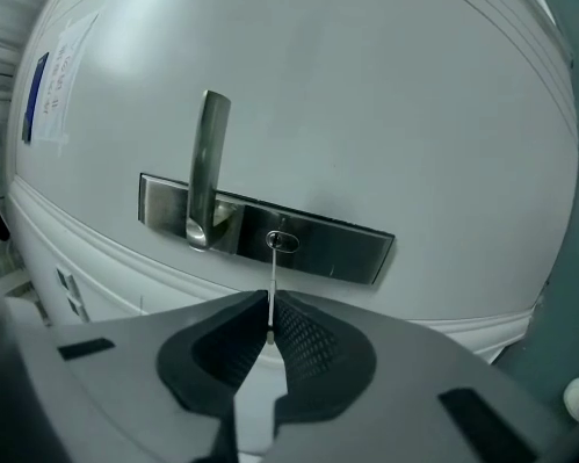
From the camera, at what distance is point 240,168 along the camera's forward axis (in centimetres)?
17.6

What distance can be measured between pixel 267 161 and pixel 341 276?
15.7cm

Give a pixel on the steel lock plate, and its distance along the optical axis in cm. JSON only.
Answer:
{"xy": [345, 247], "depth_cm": 19.4}

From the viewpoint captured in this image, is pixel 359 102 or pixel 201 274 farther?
pixel 201 274

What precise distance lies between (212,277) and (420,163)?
0.30 metres

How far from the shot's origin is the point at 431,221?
18.7 centimetres

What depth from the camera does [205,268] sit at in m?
0.23

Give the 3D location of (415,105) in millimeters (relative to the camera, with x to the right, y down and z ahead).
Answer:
(145, -134, 143)

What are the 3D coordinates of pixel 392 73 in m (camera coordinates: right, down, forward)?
(0.120, -0.169, 0.134)

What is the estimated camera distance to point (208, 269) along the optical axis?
0.23m

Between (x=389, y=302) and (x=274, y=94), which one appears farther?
(x=389, y=302)

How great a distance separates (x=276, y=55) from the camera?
0.442ft

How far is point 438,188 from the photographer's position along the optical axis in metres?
0.17

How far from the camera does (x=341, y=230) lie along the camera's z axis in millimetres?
187

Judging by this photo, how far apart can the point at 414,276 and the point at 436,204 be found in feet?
0.32

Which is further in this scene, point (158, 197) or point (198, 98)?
point (158, 197)

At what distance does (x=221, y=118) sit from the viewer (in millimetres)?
111

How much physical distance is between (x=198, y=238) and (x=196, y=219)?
0.76 inches

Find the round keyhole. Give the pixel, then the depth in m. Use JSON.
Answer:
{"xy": [282, 240], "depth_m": 0.193}

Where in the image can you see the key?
(272,282)
